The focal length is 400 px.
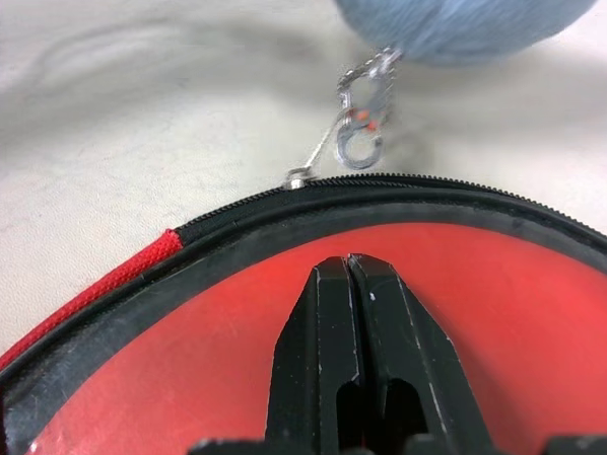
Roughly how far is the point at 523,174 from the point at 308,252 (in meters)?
0.084

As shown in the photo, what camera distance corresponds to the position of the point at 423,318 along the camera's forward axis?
0.076 m

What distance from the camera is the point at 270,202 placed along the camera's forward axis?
0.366 feet

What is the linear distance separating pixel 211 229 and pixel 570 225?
101 mm

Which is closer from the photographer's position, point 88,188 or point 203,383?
point 203,383

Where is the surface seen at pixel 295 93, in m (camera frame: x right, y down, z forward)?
(-0.003, -0.055, 0.164)

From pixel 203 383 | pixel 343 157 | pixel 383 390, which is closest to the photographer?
pixel 383 390

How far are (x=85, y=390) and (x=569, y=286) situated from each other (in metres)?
0.120

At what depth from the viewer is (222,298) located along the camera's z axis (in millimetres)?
99

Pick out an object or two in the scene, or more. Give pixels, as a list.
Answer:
- thin chain [362,134]

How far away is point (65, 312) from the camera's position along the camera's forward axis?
0.094 meters

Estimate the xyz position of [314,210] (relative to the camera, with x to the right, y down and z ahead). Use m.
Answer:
(0.003, -0.005, 0.113)

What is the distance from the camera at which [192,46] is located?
19.3cm

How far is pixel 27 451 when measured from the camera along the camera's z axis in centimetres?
8.1

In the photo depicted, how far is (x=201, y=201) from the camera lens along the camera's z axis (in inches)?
5.31

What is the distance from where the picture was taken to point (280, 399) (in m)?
0.060

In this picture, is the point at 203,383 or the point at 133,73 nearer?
the point at 203,383

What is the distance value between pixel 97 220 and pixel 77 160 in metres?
0.034
